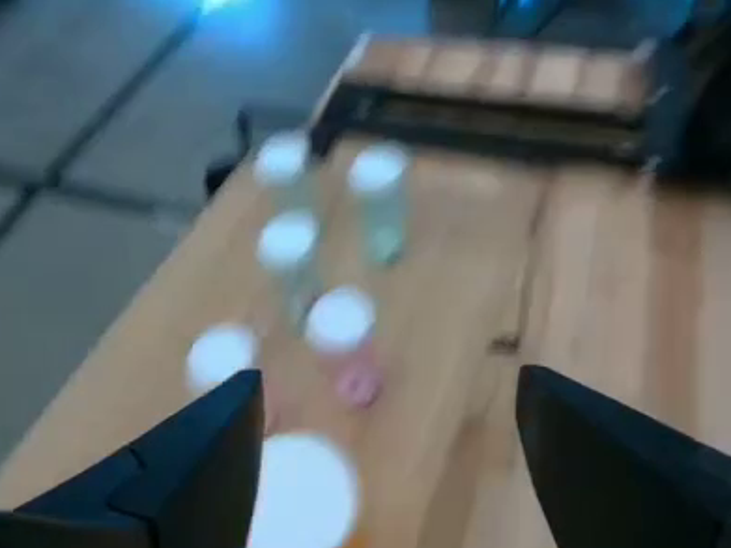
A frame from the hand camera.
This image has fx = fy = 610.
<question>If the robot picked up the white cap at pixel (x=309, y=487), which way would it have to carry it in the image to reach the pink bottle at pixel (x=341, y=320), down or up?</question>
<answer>up</answer>
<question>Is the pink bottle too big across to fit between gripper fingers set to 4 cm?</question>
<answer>no</answer>
